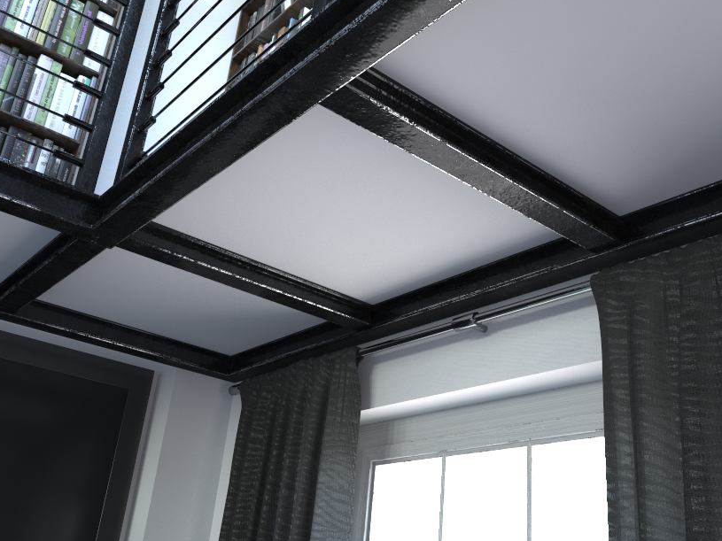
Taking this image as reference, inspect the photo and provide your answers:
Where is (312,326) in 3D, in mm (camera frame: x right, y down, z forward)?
(-164, 188, 2658)

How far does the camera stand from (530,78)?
1.35 metres

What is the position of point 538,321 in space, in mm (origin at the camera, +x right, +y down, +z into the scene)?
(449, 130, 1972)

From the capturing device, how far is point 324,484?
227 centimetres

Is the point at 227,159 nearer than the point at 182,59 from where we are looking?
Yes

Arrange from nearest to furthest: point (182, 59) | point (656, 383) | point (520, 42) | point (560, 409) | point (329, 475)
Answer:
1. point (520, 42)
2. point (656, 383)
3. point (560, 409)
4. point (329, 475)
5. point (182, 59)

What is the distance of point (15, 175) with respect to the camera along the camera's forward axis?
6.13ft

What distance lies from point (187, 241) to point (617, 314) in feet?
3.63

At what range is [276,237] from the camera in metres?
2.05

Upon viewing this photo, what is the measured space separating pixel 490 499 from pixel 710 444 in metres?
0.81

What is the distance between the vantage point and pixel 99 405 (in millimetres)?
2901

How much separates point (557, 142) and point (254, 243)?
2.94ft

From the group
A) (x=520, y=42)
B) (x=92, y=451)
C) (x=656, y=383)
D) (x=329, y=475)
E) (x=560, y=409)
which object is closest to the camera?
(x=520, y=42)

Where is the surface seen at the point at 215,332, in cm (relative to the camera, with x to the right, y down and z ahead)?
(-52, 22, 281)

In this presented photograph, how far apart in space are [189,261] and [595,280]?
3.39 feet

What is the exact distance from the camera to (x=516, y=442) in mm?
2063

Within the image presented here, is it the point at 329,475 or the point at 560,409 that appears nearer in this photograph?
the point at 560,409

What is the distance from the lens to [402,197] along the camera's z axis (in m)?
1.78

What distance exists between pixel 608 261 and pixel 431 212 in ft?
1.40

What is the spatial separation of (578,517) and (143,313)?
1.57m

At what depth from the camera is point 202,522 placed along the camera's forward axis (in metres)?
2.90

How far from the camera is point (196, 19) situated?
3.49m

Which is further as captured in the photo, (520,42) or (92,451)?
(92,451)
